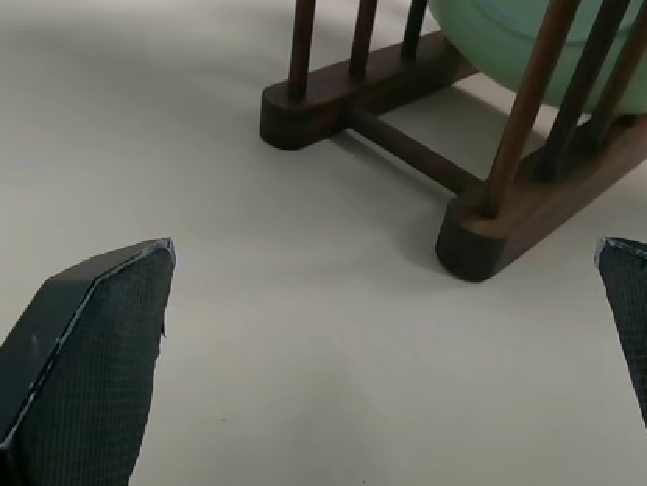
Prompt: So how far away from us is the rack at pixel (374, 119) in this picture?
Response: The camera is 0.253 m from the rack at pixel (374, 119).

Prompt: The spot at (418, 416) vs the spot at (446, 250): is the first one nearer the camera?
Response: yes

Prompt: distance between the rack at pixel (374, 119) and the spot at (136, 256)?
Response: approx 0.180 m

Prompt: Estimate the distance between the camera and the spot at (615, 256).
Response: Estimated at 0.098 m.

Prompt: Depth of the spot at (409, 415) minus depth of the spot at (136, 256)?
Response: About 0.070 m.

Prompt: what depth is the spot at (262, 106) at
Response: It's 0.248 m away.

